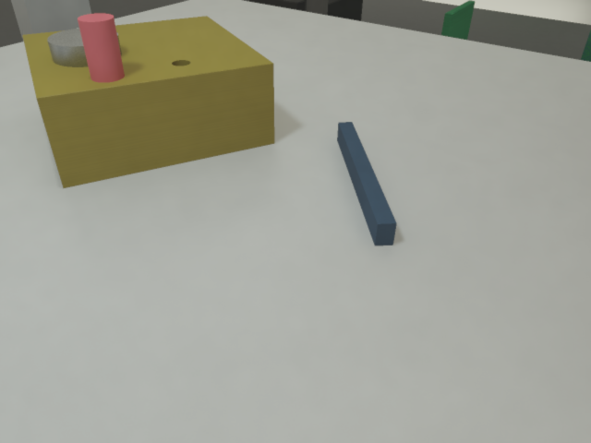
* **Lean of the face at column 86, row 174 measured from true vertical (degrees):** 0°
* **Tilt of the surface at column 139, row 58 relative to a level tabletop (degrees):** 0°
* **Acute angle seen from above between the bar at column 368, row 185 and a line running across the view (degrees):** 85°
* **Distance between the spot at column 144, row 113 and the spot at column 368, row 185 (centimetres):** 17 cm
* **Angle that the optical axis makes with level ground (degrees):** 36°
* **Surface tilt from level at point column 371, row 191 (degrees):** 1°
